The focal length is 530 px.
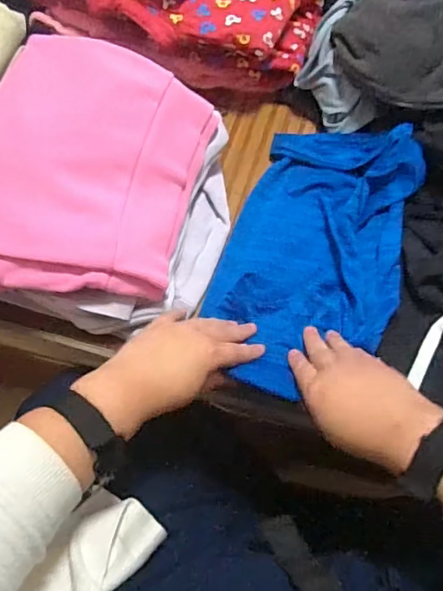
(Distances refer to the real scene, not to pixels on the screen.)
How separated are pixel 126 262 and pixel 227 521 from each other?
26.0 cm

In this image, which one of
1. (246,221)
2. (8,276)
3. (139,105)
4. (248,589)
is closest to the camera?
(248,589)

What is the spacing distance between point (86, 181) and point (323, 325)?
0.912 feet

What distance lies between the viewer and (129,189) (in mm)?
534

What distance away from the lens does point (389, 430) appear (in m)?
0.389

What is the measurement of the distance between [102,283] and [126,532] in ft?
0.731

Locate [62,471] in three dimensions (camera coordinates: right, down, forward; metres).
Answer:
(-0.112, 0.123, 0.361)

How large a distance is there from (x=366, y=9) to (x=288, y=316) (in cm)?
36.7

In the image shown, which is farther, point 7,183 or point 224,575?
point 7,183

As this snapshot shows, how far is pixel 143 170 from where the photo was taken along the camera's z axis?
54.6cm

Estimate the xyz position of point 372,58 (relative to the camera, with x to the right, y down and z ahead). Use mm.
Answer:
(171, -270, 619)

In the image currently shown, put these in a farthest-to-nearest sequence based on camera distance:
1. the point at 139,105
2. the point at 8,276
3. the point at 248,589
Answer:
the point at 139,105
the point at 8,276
the point at 248,589

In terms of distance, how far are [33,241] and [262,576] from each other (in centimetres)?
35.2

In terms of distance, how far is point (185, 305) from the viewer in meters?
0.558

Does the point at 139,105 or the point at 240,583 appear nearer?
the point at 240,583

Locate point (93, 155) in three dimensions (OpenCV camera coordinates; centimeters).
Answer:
(-12.9, -13.9, 52.7)

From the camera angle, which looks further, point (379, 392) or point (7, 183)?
point (7, 183)

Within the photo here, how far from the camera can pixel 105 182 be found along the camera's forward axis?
0.525m

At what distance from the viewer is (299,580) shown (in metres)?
0.383

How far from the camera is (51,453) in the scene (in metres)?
0.361

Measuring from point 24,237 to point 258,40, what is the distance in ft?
1.202

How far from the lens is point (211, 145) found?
60.8cm

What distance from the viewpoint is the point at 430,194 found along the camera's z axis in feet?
1.971
